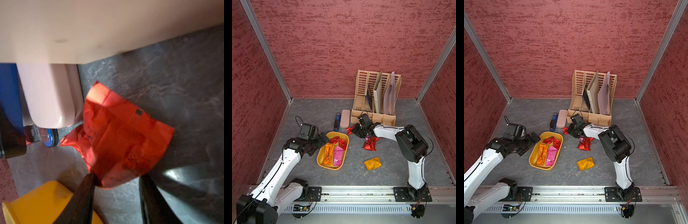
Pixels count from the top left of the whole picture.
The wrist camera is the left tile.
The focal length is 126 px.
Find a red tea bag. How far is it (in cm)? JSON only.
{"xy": [118, 135], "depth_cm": 7.8}
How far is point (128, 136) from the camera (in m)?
0.077
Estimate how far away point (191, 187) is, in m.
0.080
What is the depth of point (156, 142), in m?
0.074
